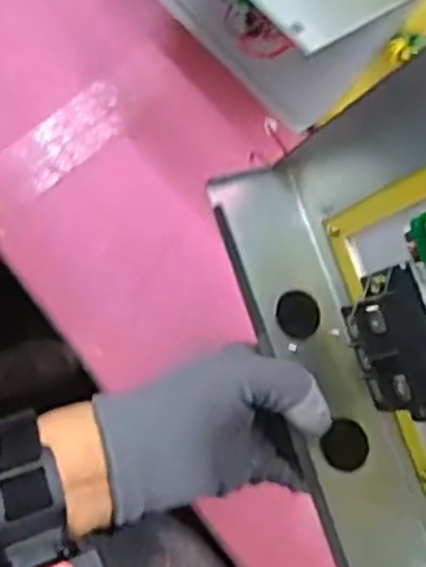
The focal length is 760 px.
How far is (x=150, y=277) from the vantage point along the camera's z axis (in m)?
0.64

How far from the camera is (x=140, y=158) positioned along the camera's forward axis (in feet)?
2.17

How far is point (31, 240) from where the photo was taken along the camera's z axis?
2.096 ft

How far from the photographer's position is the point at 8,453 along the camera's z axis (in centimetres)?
37.0

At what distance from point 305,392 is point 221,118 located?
0.33 meters

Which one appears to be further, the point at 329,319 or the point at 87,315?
the point at 87,315

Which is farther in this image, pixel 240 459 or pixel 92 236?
pixel 92 236

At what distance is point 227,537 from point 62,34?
45.7 centimetres

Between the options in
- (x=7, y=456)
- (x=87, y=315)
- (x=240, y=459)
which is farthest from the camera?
(x=87, y=315)

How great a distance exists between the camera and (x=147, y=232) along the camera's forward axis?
25.43 inches

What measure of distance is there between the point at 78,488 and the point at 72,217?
31.6 cm

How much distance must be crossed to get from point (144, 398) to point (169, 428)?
19 mm

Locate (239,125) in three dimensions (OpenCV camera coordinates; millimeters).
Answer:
(24, -140, 660)

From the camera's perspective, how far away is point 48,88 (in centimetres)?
66.9

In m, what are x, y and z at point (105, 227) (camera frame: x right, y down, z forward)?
(-0.093, -0.048, 0.647)

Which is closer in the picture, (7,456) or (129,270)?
(7,456)

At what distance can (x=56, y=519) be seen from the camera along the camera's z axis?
1.212 ft

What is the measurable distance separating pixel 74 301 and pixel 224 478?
0.27 metres

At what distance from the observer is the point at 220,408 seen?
390 millimetres

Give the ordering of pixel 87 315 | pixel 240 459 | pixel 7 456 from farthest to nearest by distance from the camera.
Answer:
pixel 87 315 > pixel 240 459 > pixel 7 456

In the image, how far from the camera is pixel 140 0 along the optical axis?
2.244 feet

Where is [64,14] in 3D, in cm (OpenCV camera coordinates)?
(-14.0, -25.3, 68.2)

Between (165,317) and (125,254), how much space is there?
0.06 metres
